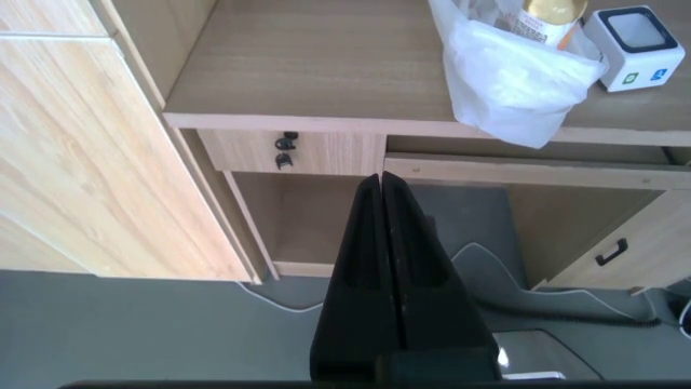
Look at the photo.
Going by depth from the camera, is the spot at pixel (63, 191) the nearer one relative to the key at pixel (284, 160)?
No.
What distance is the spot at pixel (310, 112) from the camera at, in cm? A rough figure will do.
51 cm.
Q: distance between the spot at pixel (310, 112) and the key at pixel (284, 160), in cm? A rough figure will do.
10 cm.
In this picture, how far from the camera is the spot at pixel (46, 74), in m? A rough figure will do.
0.47 m.
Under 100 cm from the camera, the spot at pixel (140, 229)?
Yes.
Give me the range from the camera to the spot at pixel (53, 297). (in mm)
1131 mm.
